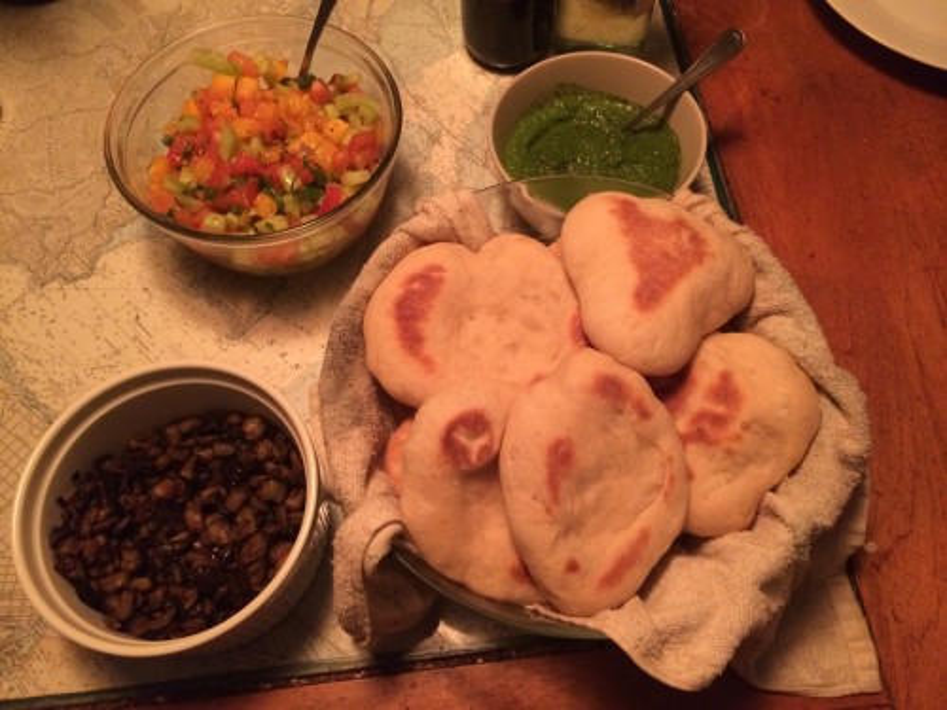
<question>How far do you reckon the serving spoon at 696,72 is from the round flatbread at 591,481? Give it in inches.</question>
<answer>About 13.2 inches.</answer>
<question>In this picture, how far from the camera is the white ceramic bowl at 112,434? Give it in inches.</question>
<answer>About 25.4 inches.</answer>
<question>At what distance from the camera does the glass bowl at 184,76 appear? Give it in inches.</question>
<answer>About 31.6 inches.</answer>
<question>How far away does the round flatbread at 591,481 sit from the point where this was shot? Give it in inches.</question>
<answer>About 21.8 inches.</answer>
